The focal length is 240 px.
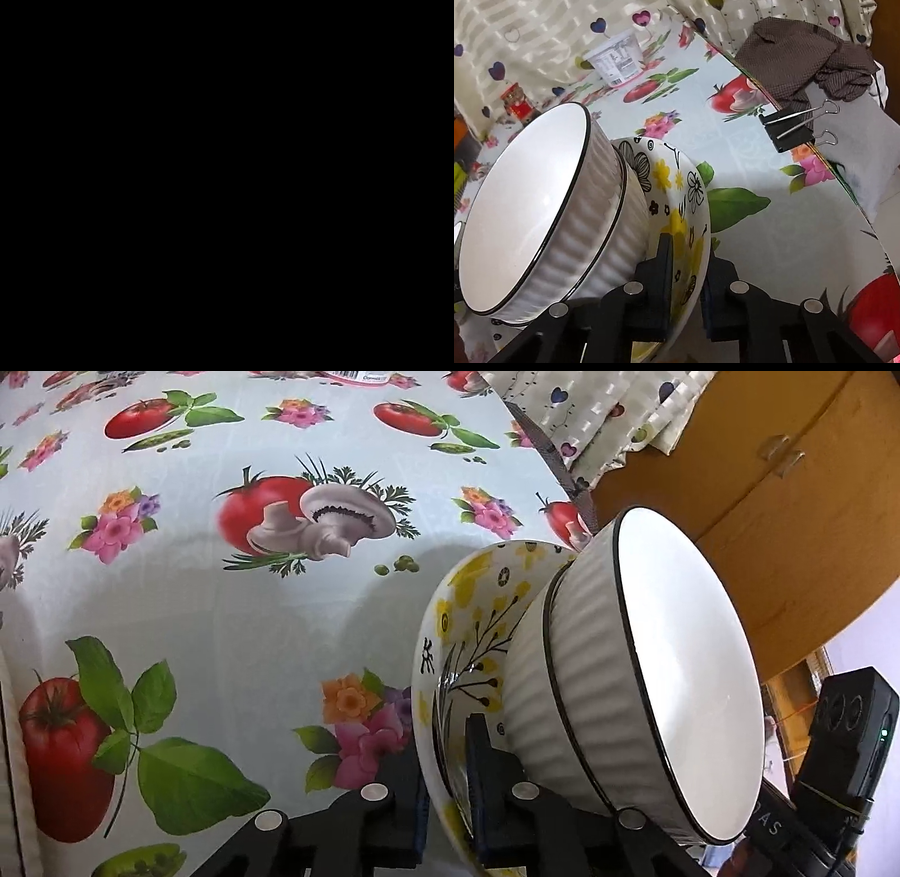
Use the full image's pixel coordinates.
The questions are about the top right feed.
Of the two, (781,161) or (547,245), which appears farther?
(781,161)

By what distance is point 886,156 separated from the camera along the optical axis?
36.0 centimetres

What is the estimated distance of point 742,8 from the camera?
526mm

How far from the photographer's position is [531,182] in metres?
0.14

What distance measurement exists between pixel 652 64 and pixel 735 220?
0.40 m

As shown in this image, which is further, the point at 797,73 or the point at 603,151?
the point at 797,73

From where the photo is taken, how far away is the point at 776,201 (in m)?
0.14

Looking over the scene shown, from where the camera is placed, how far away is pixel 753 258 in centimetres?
12.6

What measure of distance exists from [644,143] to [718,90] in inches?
5.83

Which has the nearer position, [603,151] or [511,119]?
[603,151]

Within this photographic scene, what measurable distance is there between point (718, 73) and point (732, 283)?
276 mm

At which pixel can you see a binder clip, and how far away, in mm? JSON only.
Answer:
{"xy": [795, 127], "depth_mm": 173}

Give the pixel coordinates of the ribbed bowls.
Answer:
(523, 210)

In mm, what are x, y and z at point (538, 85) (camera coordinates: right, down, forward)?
(-446, -306, 640)

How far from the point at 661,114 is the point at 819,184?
20.2 centimetres

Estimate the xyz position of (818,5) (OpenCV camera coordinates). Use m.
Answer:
(0.435, -0.545, 0.500)

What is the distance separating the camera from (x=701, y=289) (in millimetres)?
87

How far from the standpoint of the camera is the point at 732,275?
0.09 m

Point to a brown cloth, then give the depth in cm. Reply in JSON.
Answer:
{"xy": [803, 63], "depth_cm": 45.7}

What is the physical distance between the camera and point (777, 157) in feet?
0.55
